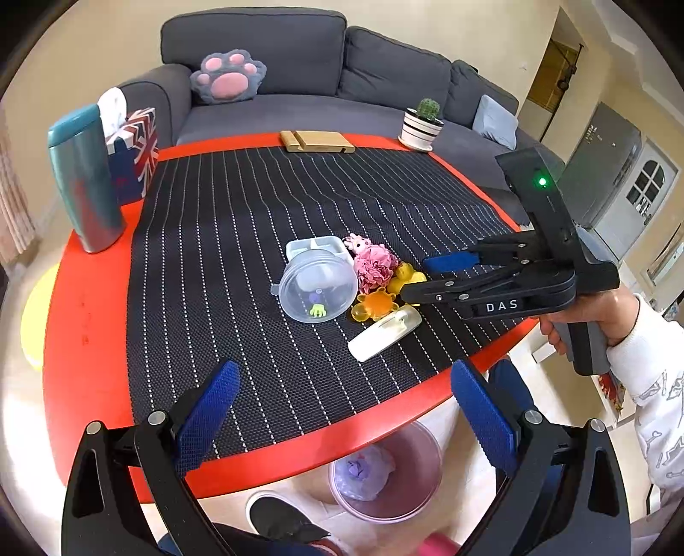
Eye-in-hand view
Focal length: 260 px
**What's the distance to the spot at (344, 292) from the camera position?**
205 millimeters.

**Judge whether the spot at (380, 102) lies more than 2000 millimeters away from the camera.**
No.

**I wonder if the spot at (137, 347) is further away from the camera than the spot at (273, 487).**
No.

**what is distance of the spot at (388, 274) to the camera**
226 millimeters.

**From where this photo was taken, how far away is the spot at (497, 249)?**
208 millimeters.

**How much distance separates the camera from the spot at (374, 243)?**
294 millimeters.

